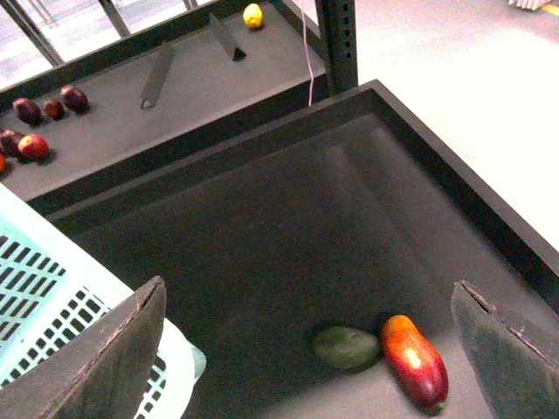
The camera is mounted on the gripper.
Question: Of the surface at (344, 40) and the basket at pixel (44, 288), which is a longer way from the camera?
Options: the basket at pixel (44, 288) | the surface at (344, 40)
Answer: the surface at (344, 40)

Question: Of the green fruit at pixel (347, 346) and the surface at (52, 333), which is a longer way from the camera?
Options: the green fruit at pixel (347, 346) | the surface at (52, 333)
Answer: the green fruit at pixel (347, 346)

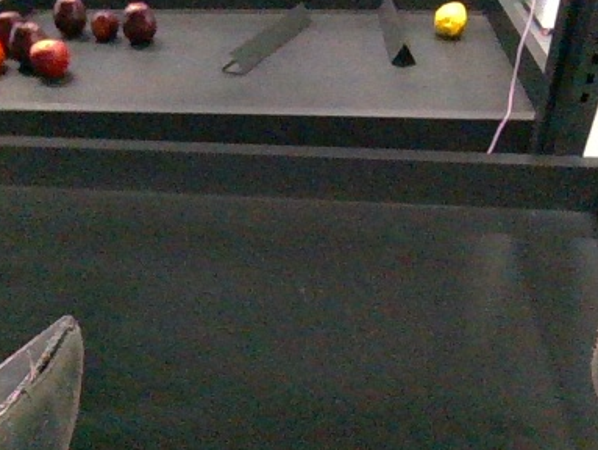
Question: Of the surface at (551, 116) and the surface at (509, 378), which is a longer way from the camera?
Options: the surface at (551, 116) | the surface at (509, 378)
Answer: the surface at (551, 116)

Question: Of the surface at (83, 94) and the surface at (442, 13), which is a longer way from the camera?
Options: the surface at (83, 94) | the surface at (442, 13)
Answer: the surface at (442, 13)

